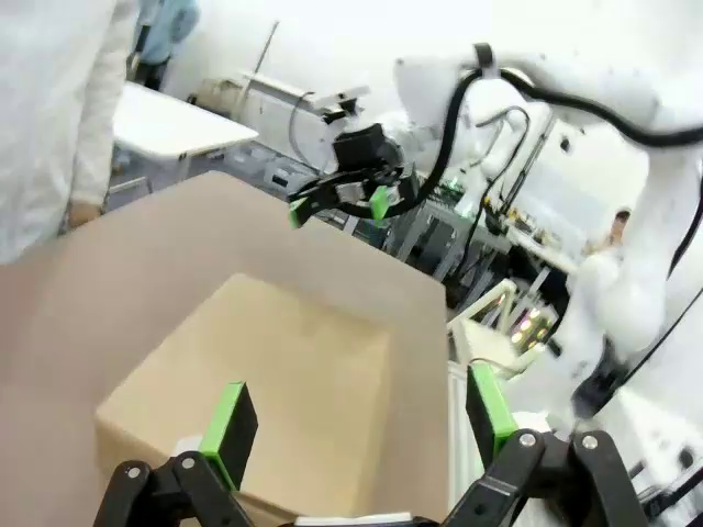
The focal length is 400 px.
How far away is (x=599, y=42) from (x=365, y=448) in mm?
4302

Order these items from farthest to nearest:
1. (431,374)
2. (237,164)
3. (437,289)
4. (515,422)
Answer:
(237,164) > (437,289) > (431,374) > (515,422)

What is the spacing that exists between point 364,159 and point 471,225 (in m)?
1.870

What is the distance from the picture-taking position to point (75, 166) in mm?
486

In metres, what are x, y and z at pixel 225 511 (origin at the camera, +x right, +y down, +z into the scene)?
(-0.030, 0.057, 0.079)

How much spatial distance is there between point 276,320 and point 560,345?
56.8cm

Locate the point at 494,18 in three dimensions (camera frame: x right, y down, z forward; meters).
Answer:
(1.350, -2.399, 3.105)

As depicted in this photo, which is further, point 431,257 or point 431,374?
point 431,257

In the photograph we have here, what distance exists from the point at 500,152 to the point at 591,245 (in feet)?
2.488

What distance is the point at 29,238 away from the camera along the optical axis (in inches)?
16.54

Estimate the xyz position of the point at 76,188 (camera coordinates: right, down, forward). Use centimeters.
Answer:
(-42.4, -12.5, 50.0)

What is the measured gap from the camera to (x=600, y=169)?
2.912m

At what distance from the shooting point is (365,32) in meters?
3.334

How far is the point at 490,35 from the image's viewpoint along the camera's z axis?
3.191 metres

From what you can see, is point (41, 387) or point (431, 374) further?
point (431, 374)

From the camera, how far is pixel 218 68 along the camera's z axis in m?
3.593

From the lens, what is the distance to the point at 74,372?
30.4cm

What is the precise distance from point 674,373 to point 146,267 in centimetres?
267.7

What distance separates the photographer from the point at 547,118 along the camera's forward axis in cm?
242.8

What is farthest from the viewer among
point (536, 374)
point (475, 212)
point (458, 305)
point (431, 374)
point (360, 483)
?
point (458, 305)

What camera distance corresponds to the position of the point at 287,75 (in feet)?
11.747

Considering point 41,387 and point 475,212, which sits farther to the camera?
point 475,212

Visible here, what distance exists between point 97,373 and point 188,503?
0.310 m
